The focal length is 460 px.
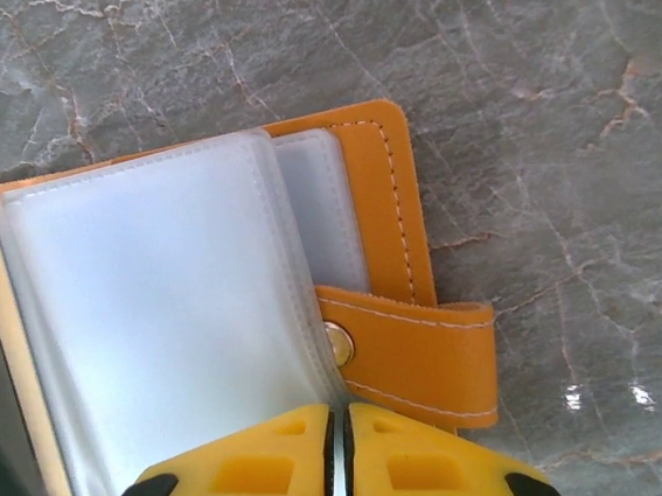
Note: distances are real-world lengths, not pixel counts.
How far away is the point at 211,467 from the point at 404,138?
0.200 feet

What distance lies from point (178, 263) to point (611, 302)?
0.084 meters

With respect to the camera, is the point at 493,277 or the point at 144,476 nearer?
the point at 144,476

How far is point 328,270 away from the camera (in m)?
0.086

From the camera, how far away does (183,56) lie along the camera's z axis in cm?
9.3

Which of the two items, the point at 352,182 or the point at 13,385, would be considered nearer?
the point at 352,182

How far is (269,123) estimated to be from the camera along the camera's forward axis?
9.2cm

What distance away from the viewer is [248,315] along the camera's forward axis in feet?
0.285

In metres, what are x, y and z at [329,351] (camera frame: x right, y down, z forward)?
(0.000, 0.020, 0.086)

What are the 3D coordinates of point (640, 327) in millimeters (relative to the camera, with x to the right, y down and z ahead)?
(59, 15, 86)

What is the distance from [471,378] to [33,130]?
0.106 m

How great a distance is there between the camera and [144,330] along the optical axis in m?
0.093

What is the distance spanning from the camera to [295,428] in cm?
7.8

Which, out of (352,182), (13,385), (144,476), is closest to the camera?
(144,476)

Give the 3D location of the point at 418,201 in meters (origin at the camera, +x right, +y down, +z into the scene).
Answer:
(0.016, -0.008, 0.082)

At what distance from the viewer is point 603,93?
0.080 metres

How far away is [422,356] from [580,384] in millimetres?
36

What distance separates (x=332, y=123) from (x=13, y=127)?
7.4 centimetres

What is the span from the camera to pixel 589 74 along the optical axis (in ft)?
0.261

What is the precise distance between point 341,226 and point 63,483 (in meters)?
0.089

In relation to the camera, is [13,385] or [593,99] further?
[13,385]

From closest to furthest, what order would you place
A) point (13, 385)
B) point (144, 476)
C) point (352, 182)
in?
point (144, 476)
point (352, 182)
point (13, 385)

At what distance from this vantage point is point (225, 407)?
9.2cm
